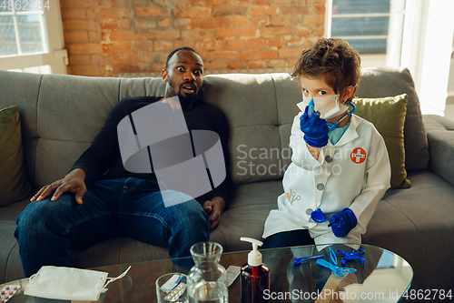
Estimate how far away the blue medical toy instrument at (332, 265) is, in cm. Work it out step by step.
Endpoints: (328, 247), (356, 271)
Real size ≈ 10.7 cm
Size in pixels = √((356 − 328)² + (271 − 247)²) = 37 px
Focal length ≈ 350 px
Distance = focal length × real size / size in pixels = 350 × 10.7 / 37 = 101.2 cm
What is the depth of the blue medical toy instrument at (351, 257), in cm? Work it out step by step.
Endpoints: (335, 252), (365, 252)
Real size ≈ 8.9 cm
Size in pixels = 365 − 335 = 30 px
Distance = focal length × real size / size in pixels = 350 × 8.9 / 30 = 103.8 cm
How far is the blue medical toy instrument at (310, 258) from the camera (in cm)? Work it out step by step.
Endpoints: (293, 262), (323, 254)
Real size ≈ 9.5 cm
Size in pixels = √((323 − 293)² + (262 − 254)²) = 31 px
Distance = focal length × real size / size in pixels = 350 × 9.5 / 31 = 107.3 cm
